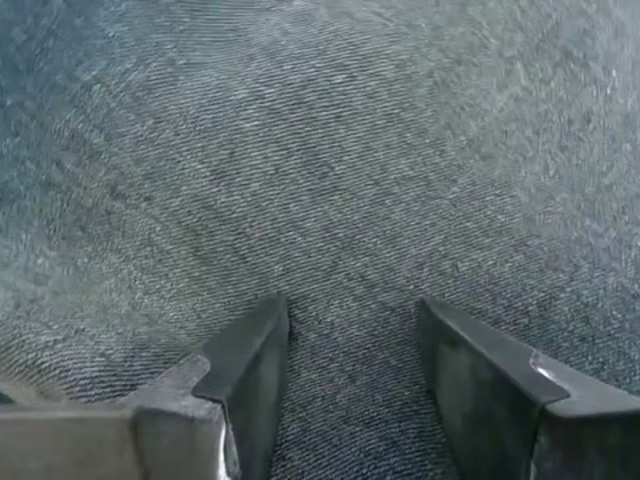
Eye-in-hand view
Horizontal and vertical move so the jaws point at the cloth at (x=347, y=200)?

0 mm to the left and 25 mm up

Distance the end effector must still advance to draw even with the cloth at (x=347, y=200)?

22 mm

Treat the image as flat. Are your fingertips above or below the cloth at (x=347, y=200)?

below

